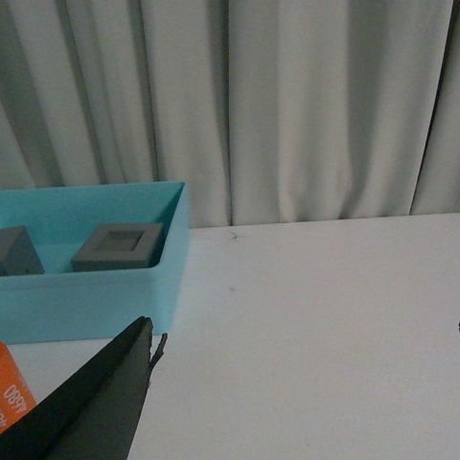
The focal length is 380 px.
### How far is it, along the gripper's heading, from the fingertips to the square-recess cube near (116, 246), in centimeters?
33.0cm

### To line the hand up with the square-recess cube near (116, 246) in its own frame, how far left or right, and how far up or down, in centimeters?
19.0cm to the left, then 18.3cm down

